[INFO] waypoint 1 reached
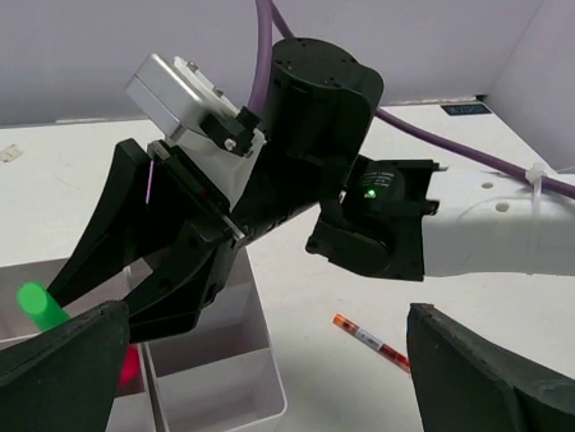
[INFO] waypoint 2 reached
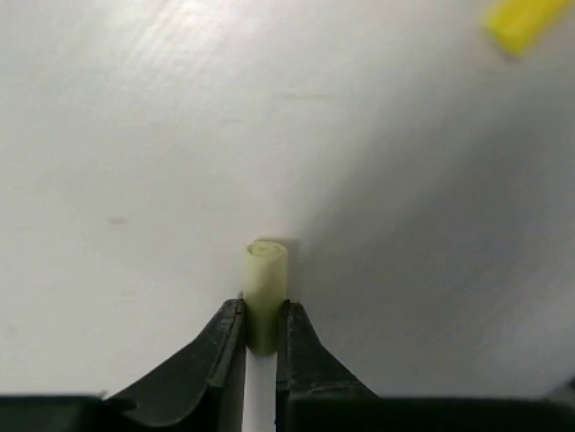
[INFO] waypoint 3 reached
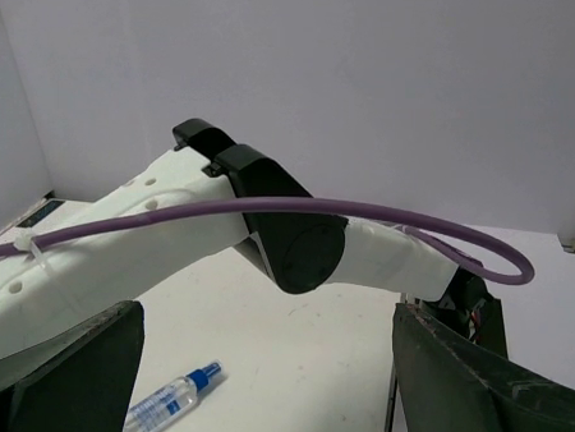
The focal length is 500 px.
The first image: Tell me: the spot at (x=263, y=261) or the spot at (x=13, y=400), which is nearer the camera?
The spot at (x=13, y=400), it seems.
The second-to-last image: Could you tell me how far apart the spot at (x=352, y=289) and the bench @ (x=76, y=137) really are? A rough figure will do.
roughly 9 cm
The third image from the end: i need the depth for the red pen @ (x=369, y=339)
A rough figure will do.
Around 53 cm.
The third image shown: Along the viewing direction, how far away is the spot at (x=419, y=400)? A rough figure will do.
Approximately 12 cm.
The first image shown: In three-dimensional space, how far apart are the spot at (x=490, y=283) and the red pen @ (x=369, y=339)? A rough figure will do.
They're about 21 cm apart.
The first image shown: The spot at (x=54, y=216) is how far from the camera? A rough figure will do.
I'd estimate 56 cm.
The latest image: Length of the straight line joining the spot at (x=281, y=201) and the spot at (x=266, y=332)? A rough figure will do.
That's roughly 40 cm.
